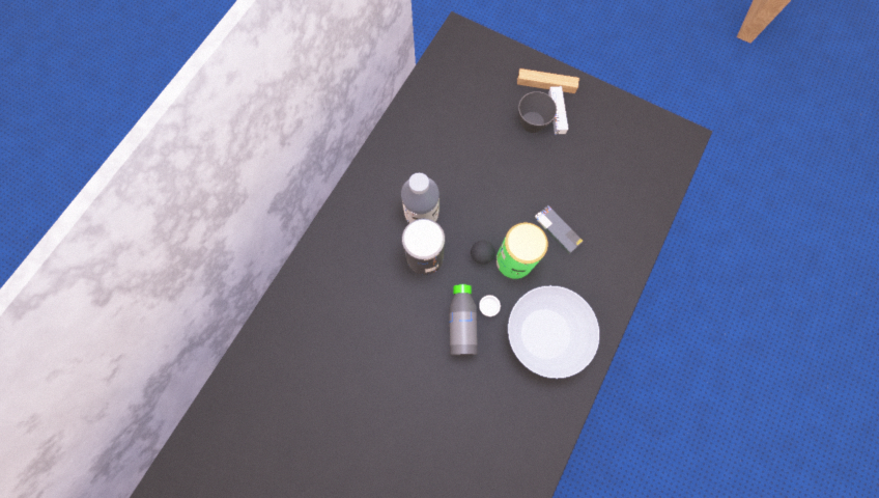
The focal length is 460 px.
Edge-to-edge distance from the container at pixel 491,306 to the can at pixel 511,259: 0.046 meters
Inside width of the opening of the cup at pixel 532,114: 0.068 meters
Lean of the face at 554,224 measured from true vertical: 89°
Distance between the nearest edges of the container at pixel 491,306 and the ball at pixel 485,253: 0.056 meters
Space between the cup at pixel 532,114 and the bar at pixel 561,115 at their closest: 0.013 meters
